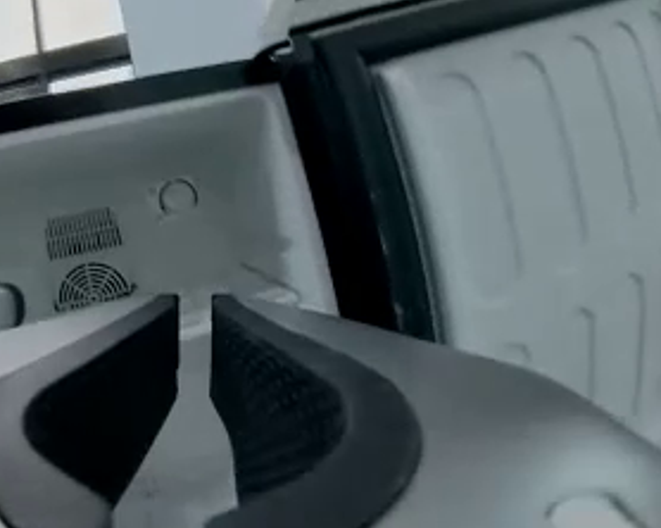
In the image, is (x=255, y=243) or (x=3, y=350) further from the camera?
(x=255, y=243)

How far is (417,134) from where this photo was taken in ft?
0.673

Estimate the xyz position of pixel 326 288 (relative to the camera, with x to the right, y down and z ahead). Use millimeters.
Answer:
(-2, 17, 266)

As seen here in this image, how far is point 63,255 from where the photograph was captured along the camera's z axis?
34.1cm

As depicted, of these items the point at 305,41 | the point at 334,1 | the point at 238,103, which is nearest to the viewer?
the point at 305,41

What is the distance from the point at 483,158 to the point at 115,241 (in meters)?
0.367

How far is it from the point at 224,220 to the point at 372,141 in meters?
0.258

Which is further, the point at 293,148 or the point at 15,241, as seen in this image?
the point at 15,241

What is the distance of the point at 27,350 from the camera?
0.201 feet

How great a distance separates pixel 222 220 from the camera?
41.5cm

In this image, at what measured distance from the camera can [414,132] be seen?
0.204 m

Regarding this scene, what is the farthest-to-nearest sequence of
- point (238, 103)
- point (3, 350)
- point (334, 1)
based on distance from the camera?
1. point (334, 1)
2. point (238, 103)
3. point (3, 350)

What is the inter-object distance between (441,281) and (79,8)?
3817 mm

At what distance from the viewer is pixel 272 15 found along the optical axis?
2.443m

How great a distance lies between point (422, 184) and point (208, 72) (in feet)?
0.497

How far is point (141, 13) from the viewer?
2254 mm

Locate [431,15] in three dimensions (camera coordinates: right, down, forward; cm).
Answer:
(7.3, -14.3, 19.5)

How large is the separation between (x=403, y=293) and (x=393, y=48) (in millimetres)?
141

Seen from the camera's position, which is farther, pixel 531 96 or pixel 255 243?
pixel 255 243

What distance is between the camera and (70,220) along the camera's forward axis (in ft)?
1.108

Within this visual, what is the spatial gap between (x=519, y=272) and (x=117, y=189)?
38.4 centimetres

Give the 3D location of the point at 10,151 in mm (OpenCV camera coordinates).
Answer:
(-199, -57, 161)

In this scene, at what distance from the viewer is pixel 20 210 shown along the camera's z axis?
1.009 ft
